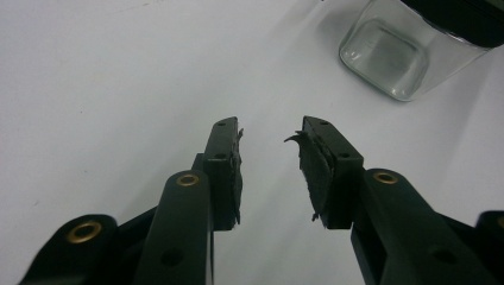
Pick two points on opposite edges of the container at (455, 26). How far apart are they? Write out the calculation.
True span ≈ 9.2 cm
Edges: (340, 50), (487, 50)
Span in pixels = 487 - 340 = 147 px
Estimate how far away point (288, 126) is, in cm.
17.9
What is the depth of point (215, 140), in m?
0.09
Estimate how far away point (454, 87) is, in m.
0.21
